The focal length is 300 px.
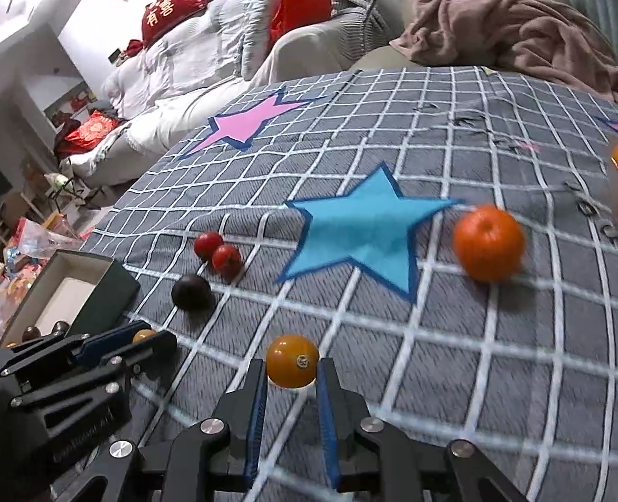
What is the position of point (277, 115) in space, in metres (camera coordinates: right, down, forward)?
(-0.043, -0.199, 0.406)

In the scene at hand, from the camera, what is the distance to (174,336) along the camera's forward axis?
6.75 inches

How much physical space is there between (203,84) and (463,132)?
175.3 cm

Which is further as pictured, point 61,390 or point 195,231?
point 195,231

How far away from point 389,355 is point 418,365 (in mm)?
15

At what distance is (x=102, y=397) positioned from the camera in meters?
0.09

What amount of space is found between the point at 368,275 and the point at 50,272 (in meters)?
0.40

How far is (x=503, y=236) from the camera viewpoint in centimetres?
12.1

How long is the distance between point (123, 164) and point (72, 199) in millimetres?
841

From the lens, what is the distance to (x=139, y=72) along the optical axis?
182.1 centimetres

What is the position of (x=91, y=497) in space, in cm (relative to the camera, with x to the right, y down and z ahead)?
(-4.8, 5.2, 3.6)

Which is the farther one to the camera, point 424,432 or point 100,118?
point 100,118

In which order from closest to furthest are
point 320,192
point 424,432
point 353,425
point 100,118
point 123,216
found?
point 353,425 < point 424,432 < point 320,192 < point 123,216 < point 100,118

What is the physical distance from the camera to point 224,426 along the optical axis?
0.07 meters

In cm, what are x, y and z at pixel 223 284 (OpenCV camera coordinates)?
(-5.8, 2.2, 19.9)

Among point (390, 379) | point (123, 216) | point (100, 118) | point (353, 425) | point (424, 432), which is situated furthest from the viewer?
point (100, 118)

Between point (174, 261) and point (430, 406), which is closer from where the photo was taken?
point (430, 406)

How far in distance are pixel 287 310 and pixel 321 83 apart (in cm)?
43.8

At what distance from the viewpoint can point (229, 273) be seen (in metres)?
0.20

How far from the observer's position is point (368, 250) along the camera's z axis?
0.18m

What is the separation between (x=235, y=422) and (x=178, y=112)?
4.863 feet

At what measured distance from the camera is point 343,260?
18.0 centimetres

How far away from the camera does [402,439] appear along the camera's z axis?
0.06m
